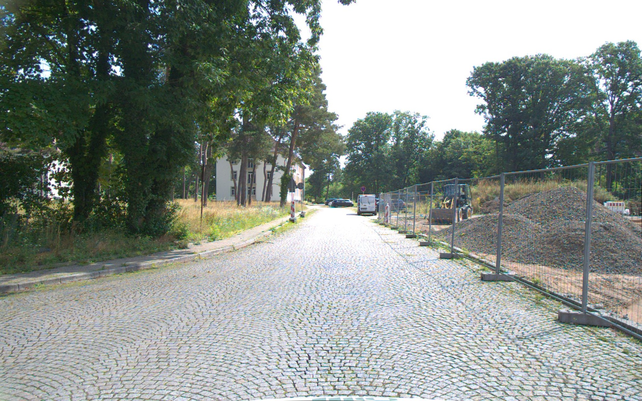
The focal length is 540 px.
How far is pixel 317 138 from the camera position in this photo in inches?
2607

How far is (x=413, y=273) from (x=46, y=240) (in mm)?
9504

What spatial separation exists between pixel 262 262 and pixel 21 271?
5165 millimetres

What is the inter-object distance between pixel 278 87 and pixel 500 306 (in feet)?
38.4

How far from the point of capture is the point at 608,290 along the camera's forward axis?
11.1m

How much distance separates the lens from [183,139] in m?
16.2

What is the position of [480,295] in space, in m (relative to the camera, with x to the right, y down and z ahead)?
(2.44, 1.47, 8.53)

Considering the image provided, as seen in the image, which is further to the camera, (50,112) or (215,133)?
(215,133)

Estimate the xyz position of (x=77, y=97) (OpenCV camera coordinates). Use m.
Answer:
(-6.50, -2.50, 14.11)

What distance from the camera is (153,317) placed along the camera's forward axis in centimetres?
694

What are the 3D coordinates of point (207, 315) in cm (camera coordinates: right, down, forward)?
(-154, 146, 699)

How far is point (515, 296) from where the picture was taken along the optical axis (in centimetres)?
860

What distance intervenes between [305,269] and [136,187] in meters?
7.58

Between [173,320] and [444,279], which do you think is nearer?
[173,320]

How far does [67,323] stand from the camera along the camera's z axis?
656 cm

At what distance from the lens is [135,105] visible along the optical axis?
51.1 feet

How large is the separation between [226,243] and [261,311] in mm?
11377

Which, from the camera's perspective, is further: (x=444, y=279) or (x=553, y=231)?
(x=553, y=231)

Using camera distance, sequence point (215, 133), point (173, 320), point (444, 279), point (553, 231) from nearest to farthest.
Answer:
point (173, 320), point (444, 279), point (553, 231), point (215, 133)

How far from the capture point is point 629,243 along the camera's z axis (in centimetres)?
1478

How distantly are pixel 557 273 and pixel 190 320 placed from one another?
9.87 meters

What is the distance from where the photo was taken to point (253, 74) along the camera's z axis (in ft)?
58.4

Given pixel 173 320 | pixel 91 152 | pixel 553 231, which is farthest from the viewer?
pixel 91 152
